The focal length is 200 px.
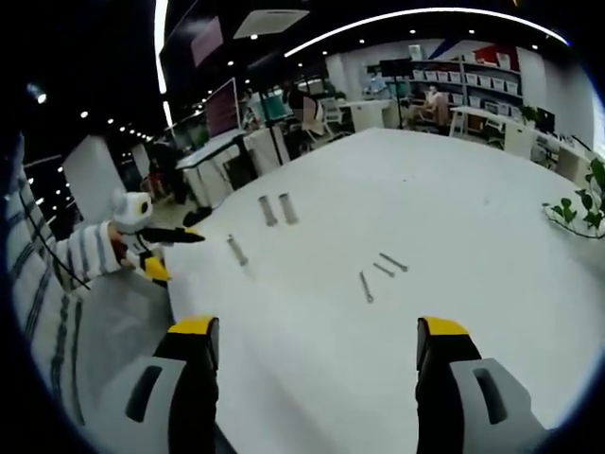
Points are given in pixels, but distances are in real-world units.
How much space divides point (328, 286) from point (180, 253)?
408mm

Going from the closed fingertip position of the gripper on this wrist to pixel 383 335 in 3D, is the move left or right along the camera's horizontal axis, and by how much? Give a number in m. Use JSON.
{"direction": "right", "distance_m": 0.078}

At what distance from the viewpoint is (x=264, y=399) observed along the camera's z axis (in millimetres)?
161

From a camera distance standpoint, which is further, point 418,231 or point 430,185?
point 430,185

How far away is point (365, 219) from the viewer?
1.239ft

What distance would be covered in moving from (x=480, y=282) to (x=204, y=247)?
55.3 cm

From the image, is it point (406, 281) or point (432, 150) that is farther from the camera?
point (432, 150)

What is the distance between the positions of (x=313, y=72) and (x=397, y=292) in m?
6.12

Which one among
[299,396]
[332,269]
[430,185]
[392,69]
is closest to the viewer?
[299,396]

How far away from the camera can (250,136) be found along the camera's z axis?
77.84 inches

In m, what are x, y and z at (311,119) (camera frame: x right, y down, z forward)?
(-0.016, -1.348, 2.158)

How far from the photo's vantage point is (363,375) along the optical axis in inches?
6.62

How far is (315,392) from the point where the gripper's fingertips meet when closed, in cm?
11.7

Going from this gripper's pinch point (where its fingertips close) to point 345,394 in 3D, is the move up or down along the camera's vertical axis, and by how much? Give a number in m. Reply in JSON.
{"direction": "down", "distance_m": 0.108}

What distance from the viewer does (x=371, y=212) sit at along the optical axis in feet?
1.29

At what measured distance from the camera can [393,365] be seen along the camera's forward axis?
167 millimetres

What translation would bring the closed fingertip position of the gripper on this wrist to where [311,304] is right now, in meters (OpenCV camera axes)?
(-0.006, 0.037, 0.134)

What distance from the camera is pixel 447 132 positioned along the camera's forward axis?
9.537 ft

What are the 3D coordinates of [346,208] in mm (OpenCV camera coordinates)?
(72, -48, 423)

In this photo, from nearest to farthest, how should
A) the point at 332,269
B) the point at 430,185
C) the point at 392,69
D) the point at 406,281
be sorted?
the point at 406,281 < the point at 332,269 < the point at 430,185 < the point at 392,69

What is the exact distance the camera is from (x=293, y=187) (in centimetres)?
57.2

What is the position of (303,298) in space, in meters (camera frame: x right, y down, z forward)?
(-0.012, 0.094, 0.271)

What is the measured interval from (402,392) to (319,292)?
175mm

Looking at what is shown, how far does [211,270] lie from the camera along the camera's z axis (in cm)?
36.4

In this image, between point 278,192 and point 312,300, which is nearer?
point 312,300

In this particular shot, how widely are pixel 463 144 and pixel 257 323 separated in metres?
0.98

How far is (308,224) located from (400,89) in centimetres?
406.3
